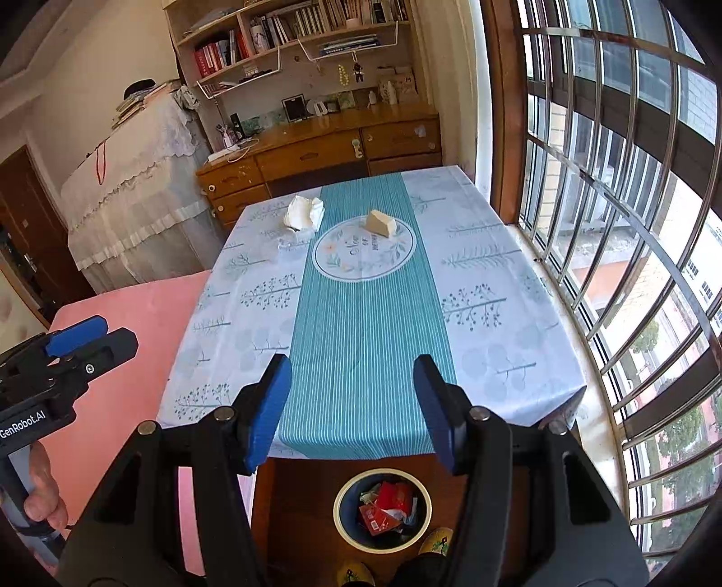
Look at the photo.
Please identify which of the spot at pixel (241,156) and the spot at pixel (446,291) is nearest the camera.
=> the spot at pixel (446,291)
quick check: the spot at pixel (204,182) or the spot at pixel (410,328) closer to cam?
=> the spot at pixel (410,328)
Need the farther of the spot at pixel (155,378) and the spot at pixel (486,304) from the camera.
=> the spot at pixel (155,378)
For the log: distance between the spot at pixel (446,291) and the spot at pixel (486,304) in inches?
=> about 2.6in
Report the depth value at the spot at pixel (292,421). Give it in inches.
=> about 12.8in
Estimate the real-world distance between the spot at pixel (155,378) and the spot at pixel (241,156). Give it in inches.
=> about 39.6in
